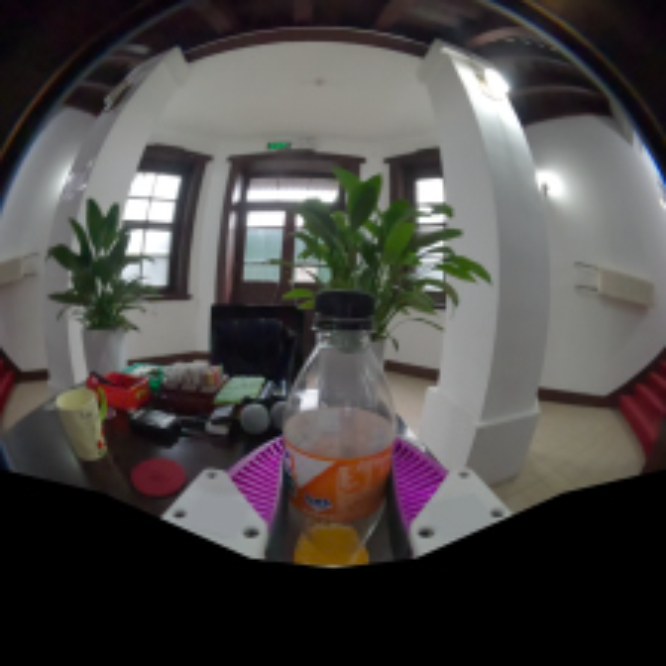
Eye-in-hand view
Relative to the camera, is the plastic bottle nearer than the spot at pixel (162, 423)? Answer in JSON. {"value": true}
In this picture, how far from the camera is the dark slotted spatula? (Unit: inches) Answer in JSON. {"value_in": null}
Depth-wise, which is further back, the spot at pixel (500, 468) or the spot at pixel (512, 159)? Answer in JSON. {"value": "spot at pixel (500, 468)"}
